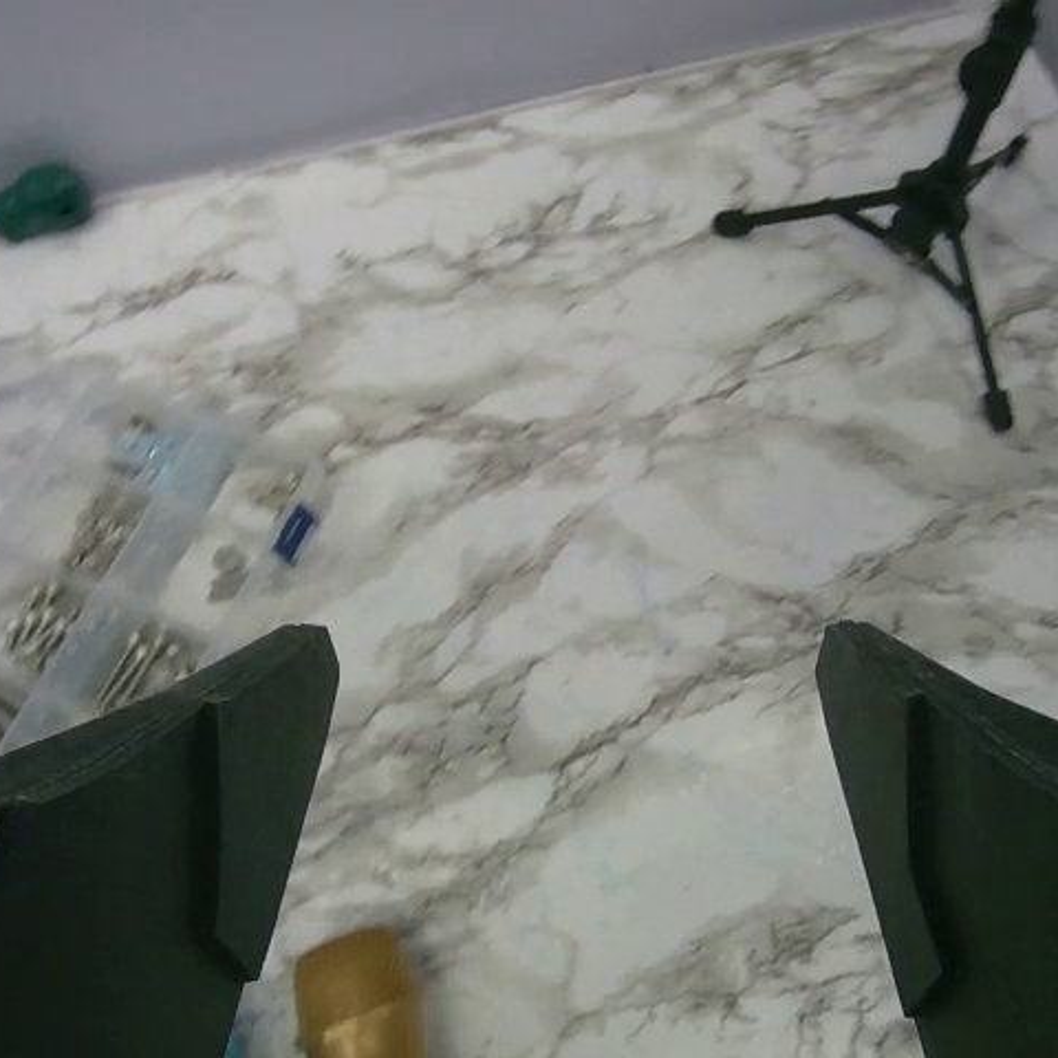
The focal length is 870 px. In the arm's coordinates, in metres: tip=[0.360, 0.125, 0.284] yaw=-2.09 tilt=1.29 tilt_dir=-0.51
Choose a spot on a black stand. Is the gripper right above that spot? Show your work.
Black stand: at (929, 197)
Spot straight below the gripper: (628, 812)
Error right in the picture ≈ 0.160 m
Error up in the picture ≈ 0.286 m
Picture right, in the arm's axes = (cos(yaw), sin(yaw)) = (cos(-2.09), sin(-2.09)) = (-0.496, -0.868)
Picture up, in the arm's axes = (-sin(yaw), cos(yaw)) = (0.868, -0.496)
Move = error right × picture right + error up × picture up = 0.160 × (-0.496, -0.868) + 0.286 × (0.868, -0.496) = (0.169, -0.281) m
Goal = tip + move = (0.360, 0.125) + (0.169, -0.281) = (0.529, -0.156) m
Distance to move = √(0.169² + (-0.281)²) = 0.328 m
Lined up (within 0.02 m)? 0.328 ≥ 0.02, so no
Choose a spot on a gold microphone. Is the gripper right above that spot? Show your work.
Gold microphone: at (355, 986)
Spot straight below the gripper: (628, 812)
Error right in the picture ≈ -0.105 m
Error up in the picture ≈ -0.067 m
Picture right, in the arm's axes = (cos(yaw), sin(yaw)) = (cos(-2.09), sin(-2.09)) = (-0.496, -0.868)
Picture up, in the arm's axes = (-sin(yaw), cos(yaw)) = (0.868, -0.496)
Move = error right × picture right + error up × picture up = -0.105 × (-0.496, -0.868) + (-0.067) × (0.868, -0.496) = (-0.006, 0.124) m
Goal = tip + move = (0.360, 0.125) + (-0.006, 0.124) = (0.354, 0.249) m
Distance to move = √((-0.006)² + 0.124²) = 0.124 m
Lined up (within 0.02 m)? 0.124 ≥ 0.02, so no
